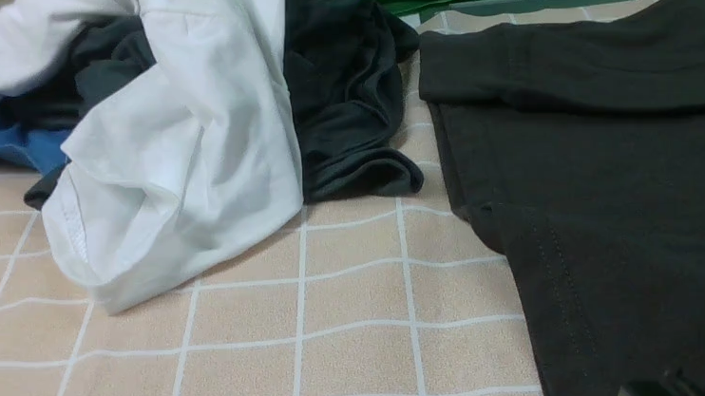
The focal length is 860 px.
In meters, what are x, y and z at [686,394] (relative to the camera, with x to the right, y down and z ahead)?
(0.042, 0.025, 0.108)

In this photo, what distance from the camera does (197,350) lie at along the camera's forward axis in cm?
35.2

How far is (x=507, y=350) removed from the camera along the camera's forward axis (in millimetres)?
333

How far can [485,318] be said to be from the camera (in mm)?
349

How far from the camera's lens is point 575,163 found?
434mm

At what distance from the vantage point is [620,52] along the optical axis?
524mm

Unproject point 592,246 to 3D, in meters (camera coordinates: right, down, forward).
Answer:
(0.102, 0.021, 0.366)

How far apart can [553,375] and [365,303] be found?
0.09m

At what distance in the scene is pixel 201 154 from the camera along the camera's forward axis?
0.43 metres

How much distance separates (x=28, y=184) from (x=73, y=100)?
0.06 m

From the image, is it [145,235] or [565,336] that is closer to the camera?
[565,336]

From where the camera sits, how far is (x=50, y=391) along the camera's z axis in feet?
1.12

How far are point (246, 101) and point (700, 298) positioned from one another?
0.769 feet

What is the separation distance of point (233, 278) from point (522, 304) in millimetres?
130

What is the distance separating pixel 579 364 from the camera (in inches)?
12.43

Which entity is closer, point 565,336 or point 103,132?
point 565,336

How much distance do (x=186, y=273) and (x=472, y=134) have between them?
0.571 feet

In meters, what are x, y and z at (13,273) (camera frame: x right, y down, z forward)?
(-0.162, 0.037, 0.412)

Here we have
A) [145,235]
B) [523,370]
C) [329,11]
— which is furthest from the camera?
[329,11]

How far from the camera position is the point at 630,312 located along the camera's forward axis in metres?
0.33

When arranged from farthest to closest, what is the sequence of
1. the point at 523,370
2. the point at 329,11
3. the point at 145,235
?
1. the point at 329,11
2. the point at 145,235
3. the point at 523,370

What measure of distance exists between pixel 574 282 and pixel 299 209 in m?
0.14

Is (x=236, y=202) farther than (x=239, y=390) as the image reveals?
Yes
